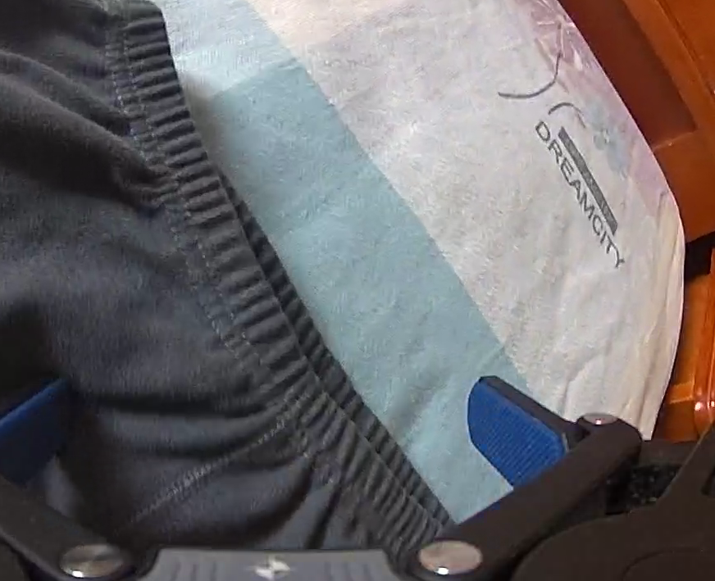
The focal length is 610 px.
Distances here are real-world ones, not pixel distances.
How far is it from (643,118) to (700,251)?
0.16 m

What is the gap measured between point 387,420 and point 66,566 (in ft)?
0.52

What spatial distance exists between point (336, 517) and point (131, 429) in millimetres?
66

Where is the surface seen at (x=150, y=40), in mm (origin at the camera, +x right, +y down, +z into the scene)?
(-61, -75, 165)

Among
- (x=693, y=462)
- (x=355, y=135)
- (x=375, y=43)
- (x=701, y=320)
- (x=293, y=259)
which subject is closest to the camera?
(x=693, y=462)

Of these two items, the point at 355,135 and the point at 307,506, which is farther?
the point at 355,135

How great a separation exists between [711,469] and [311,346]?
13.0 centimetres

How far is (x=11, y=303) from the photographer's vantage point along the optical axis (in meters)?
0.13

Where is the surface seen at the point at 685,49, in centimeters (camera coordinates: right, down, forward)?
(28.1, -18.9, 42.7)

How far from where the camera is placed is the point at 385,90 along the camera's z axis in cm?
25.9

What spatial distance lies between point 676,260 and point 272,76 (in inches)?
15.28

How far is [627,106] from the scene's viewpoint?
0.49 meters

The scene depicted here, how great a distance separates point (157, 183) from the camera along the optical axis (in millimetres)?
160

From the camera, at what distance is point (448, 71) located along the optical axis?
0.30 metres

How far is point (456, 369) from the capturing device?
23.8cm

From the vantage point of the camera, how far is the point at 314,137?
0.22 meters

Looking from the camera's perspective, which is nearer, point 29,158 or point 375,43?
point 29,158

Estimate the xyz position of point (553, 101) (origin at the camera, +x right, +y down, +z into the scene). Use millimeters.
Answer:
(127, -116, 361)

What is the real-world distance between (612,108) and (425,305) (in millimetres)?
320

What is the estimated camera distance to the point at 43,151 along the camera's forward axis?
5.61 inches

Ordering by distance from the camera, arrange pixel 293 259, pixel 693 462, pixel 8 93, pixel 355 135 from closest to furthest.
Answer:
pixel 693 462, pixel 8 93, pixel 293 259, pixel 355 135

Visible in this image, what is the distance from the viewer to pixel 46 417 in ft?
0.39

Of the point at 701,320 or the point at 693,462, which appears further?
the point at 701,320
